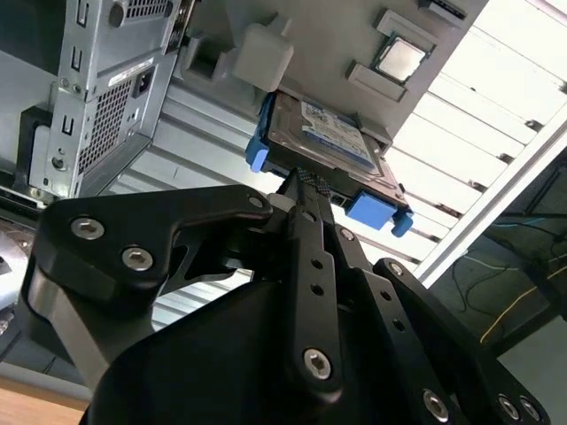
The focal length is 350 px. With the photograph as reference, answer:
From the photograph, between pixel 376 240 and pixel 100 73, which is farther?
pixel 376 240

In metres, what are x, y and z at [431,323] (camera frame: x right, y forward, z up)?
(0.043, 0.100, -0.032)

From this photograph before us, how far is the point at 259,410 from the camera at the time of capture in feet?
0.193

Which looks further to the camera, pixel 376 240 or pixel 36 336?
pixel 376 240

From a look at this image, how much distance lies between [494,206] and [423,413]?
1.347 feet

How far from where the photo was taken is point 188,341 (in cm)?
6.4

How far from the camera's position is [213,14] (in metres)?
0.307

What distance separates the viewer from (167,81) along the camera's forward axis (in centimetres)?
33.5

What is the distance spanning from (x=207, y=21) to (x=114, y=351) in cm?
31.6

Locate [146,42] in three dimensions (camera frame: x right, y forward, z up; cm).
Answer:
(-9.1, 23.5, 11.3)

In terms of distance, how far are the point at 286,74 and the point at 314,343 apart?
0.302m

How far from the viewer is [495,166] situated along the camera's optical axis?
37.8cm

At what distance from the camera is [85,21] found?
0.532 feet

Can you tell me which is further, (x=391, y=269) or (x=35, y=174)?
(x=35, y=174)

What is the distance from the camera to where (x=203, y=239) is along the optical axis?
0.099m

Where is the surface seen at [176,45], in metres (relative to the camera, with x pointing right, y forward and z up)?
(-0.093, 0.308, 0.146)

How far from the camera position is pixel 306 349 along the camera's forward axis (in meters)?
0.065

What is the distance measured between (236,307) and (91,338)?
0.029 meters

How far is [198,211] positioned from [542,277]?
1.672 metres

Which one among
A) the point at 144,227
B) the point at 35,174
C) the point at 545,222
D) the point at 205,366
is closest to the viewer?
the point at 205,366

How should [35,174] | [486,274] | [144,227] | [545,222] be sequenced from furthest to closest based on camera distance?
[486,274] > [545,222] > [35,174] > [144,227]

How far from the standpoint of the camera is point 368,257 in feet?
1.481
